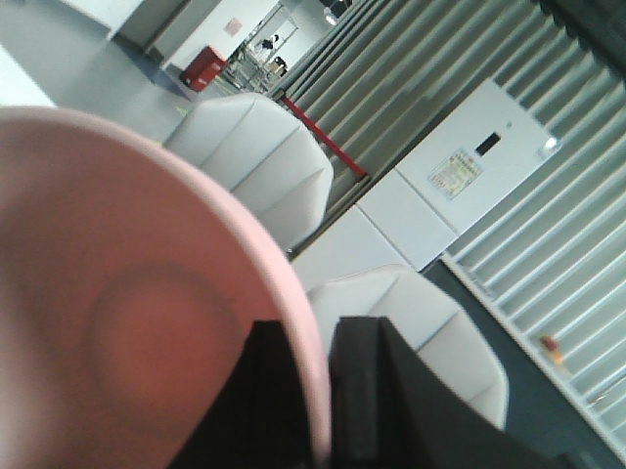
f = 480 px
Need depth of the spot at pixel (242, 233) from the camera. Along the camera's viewing axis, the spot at pixel (242, 233) is 9.5 centimetres out.
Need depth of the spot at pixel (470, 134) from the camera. Along the camera's viewing axis, the spot at pixel (470, 134) is 274.4 centimetres out.
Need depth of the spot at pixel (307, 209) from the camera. Along the camera's viewing axis, the spot at pixel (307, 209) is 136.0 centimetres out.
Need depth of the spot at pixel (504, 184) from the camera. Along the camera's viewing axis, the spot at pixel (504, 184) is 268.5 centimetres out.
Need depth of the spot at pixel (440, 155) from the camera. Along the camera's viewing axis, the spot at pixel (440, 155) is 279.1 centimetres out.
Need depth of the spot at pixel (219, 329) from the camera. Along the camera's viewing axis, the spot at pixel (219, 329) is 14.9 centimetres out.
